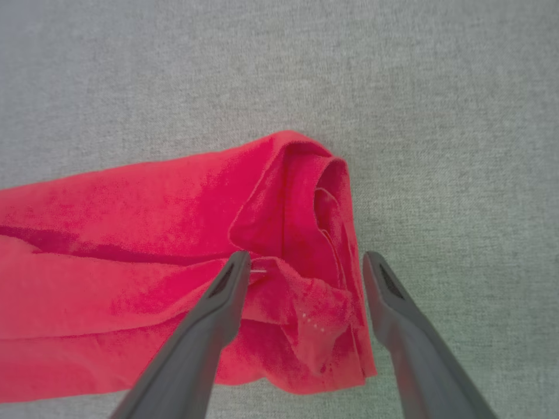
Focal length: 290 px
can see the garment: 1
